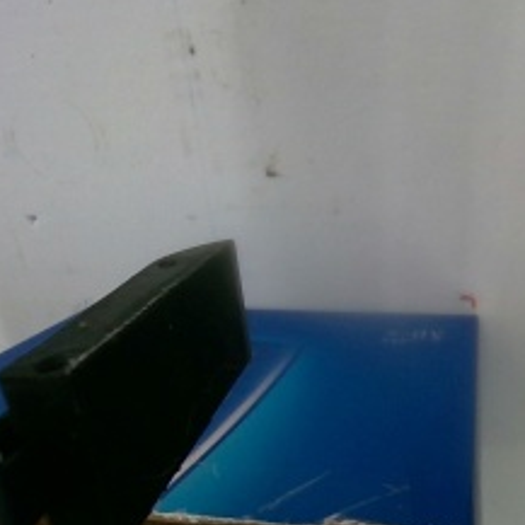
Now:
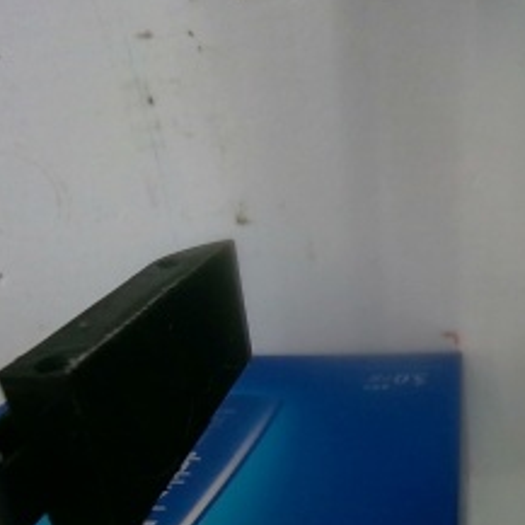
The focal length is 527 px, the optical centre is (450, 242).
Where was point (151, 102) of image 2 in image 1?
[192, 52]
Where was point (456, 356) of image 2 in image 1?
[472, 320]
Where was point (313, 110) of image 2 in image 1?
[348, 66]
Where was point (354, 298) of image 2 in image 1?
[375, 257]
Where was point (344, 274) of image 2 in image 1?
[367, 232]
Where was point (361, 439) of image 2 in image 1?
[379, 382]
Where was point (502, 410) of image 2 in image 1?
[513, 377]
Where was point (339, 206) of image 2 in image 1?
[367, 163]
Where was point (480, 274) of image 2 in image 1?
[500, 238]
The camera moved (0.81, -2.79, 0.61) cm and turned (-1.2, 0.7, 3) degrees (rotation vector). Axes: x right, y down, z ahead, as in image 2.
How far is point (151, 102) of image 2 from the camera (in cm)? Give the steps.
In image 1: (192, 52)
Lens distortion: small
With the camera's turn undone = (192, 52) rotated by (1.2, -0.7, -3) degrees = (172, 52)
Disparity in y = 52 - 102 = -50 px
Pixels from centre = 52 - 242 = -190 px
Depth = (focal length * move down - pixels from centre * move ahead) / disparity = (527 * (-2.79) - (-190) * 0.61) / (-50) = (-1470.33 - (-115.9)) / (-50) = -1354.43 / (-50) = 27.1 cm
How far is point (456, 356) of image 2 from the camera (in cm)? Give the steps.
In image 1: (472, 320)
Lens distortion: small
With the camera's turn undone = (472, 320) rotated by (1.2, -0.7, -3) degrees = (469, 308)
Disparity in y = 308 - 356 = -48 px
Pixels from centre = 308 - 242 = 66 px
Depth = (focal length * move down - pixels from centre * move ahead) / disparity = (527 * (-2.79) - 66 * 0.61) / (-48) = (-1470.33 - 40.26) / (-48) = -1510.59 / (-48) = 31.5 cm
